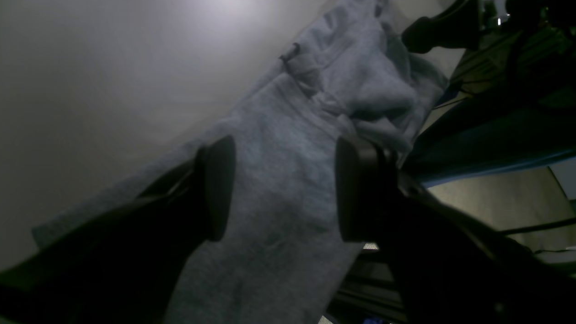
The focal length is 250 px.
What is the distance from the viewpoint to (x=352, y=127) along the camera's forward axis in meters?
0.267

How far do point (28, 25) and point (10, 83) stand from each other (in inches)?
1.92

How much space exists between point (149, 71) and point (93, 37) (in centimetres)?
4.7

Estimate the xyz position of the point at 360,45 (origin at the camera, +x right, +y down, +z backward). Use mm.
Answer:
(87, -140, -298)

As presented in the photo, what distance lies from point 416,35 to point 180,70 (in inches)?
11.91

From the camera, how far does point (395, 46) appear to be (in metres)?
0.338

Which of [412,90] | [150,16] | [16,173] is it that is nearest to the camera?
[16,173]

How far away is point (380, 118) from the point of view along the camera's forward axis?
291 mm

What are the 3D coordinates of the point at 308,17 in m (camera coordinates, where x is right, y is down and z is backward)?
(0.026, -0.178, -0.306)

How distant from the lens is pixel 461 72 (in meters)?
0.740

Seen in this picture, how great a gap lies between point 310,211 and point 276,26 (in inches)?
8.21

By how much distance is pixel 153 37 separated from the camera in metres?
0.222

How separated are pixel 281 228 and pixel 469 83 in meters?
0.842

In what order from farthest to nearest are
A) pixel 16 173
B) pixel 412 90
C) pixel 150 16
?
pixel 412 90 → pixel 150 16 → pixel 16 173

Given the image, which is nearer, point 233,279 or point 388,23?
point 233,279

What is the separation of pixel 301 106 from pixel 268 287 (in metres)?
0.166

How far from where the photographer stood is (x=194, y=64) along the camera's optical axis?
9.11 inches

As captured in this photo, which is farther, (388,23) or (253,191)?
(388,23)

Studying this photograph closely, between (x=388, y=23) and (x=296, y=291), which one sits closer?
(x=296, y=291)

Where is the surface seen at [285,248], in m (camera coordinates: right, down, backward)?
(-0.002, 0.075, -0.216)

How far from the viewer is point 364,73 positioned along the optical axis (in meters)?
0.288

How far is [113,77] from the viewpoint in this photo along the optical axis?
0.200 metres

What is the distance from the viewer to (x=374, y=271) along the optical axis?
0.291m
